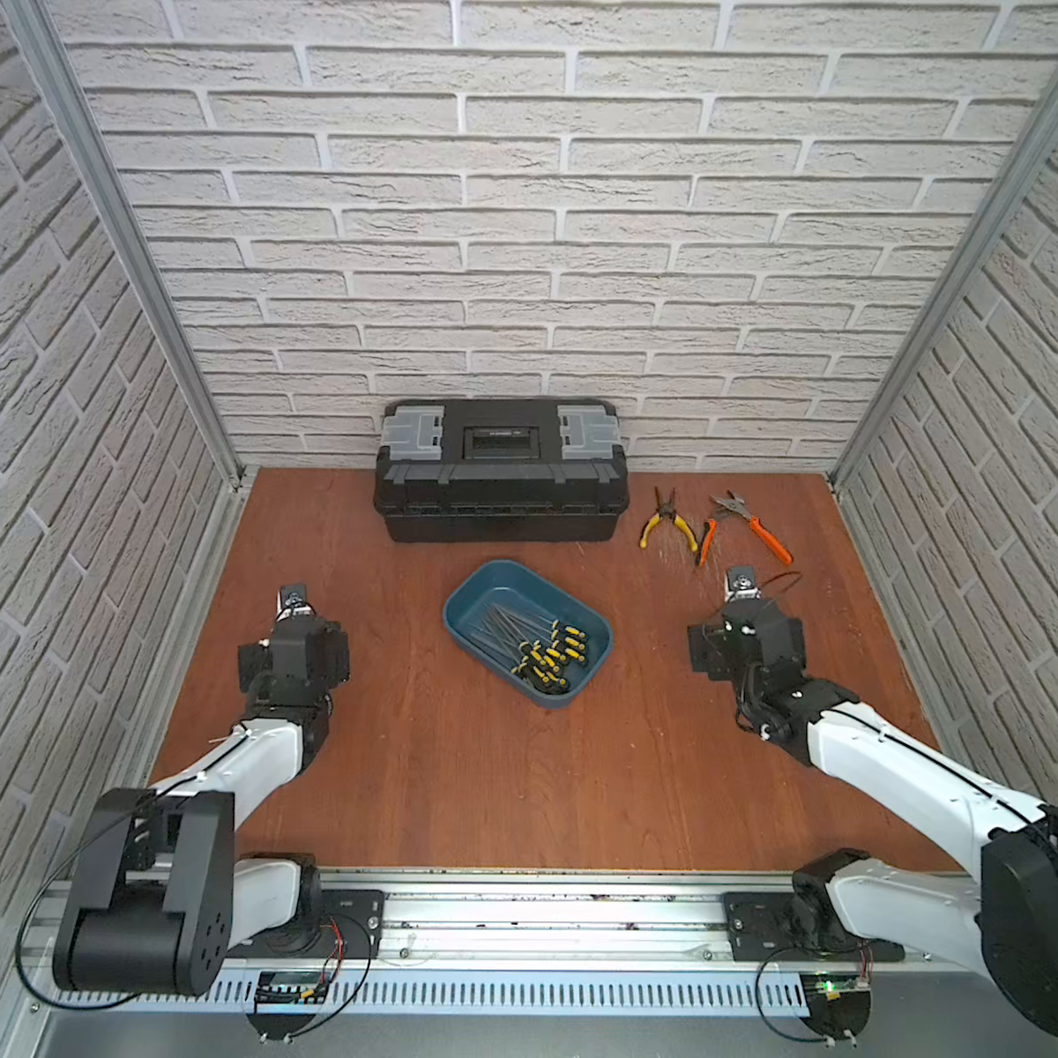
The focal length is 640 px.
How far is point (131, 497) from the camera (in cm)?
94.1
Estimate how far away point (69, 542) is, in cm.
80.4
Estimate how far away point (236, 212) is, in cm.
88.9
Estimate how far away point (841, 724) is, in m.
0.585
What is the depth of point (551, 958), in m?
0.746
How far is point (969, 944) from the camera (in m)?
0.488
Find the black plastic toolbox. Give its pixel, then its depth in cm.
(448, 471), 99.4 cm
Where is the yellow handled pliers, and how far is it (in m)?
(668, 510), 1.180 m
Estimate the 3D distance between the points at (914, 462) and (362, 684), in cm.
96.2
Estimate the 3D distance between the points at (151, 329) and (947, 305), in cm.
121.4
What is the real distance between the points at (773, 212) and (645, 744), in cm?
76.7
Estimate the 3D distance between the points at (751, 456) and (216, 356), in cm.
99.6
